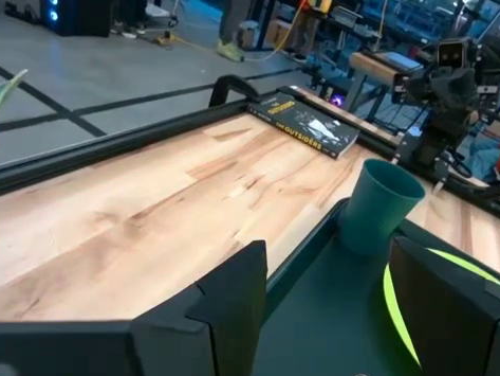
find the forward offset of the dark green cup from the fingertips along the approach axis
1) 10 cm
2) 41 cm
3) 17 cm
4) 26 cm
4)
Is the dark green cup to the gripper's left or to its right?
1) left
2) right
2)
